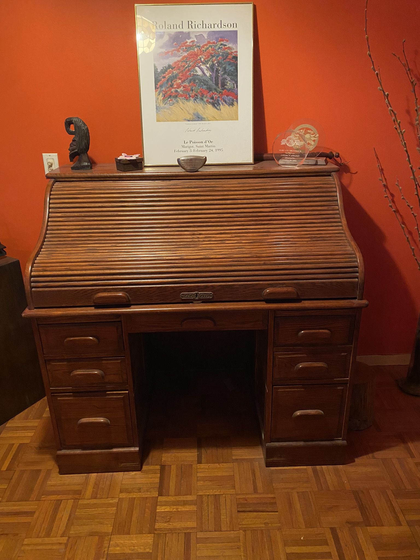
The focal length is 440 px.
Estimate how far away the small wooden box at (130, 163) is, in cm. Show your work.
Edges: (115, 164), (142, 164)
Actual size ~ 12.3 cm
Size in pixels = 142 - 115 = 27 px
Distance = focal length * actual size / size in pixels = 440 * 12.3 / 27 = 200.4 cm
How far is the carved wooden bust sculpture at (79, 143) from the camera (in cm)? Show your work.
Edges: (75, 117), (83, 170)
Actual size ~ 24.7 cm
Size in pixels = sqrt((83 - 75)**2 + (170 - 117)**2) = 54 px
Distance = focal length * actual size / size in pixels = 440 * 24.7 / 54 = 201.3 cm
